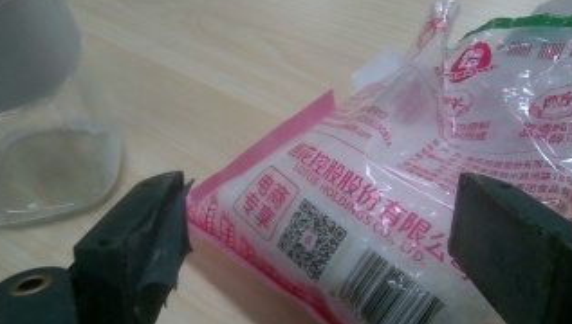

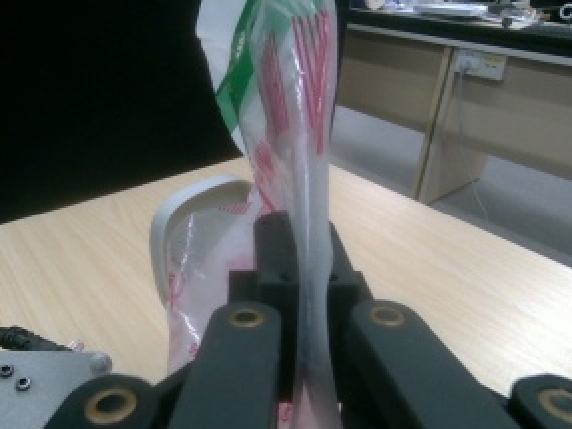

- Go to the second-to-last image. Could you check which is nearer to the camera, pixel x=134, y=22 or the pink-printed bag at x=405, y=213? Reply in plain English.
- The pink-printed bag at x=405, y=213, by the look of it.
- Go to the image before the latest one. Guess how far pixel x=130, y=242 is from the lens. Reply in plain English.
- Approximately 6.6 cm.
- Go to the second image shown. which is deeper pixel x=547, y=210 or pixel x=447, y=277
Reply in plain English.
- The more distant is pixel x=547, y=210.
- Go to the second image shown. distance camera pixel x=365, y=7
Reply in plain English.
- Its depth is about 200.0 cm.
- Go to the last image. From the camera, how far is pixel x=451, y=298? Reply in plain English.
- It's about 45.5 cm away.
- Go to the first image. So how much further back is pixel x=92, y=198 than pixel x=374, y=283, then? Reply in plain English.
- Estimated 8.1 cm.
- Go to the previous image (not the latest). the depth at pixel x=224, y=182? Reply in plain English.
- That's 17.7 cm.
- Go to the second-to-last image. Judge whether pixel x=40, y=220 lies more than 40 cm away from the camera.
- No.
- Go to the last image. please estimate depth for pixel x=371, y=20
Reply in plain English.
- It's roughly 185.2 cm from the lens.
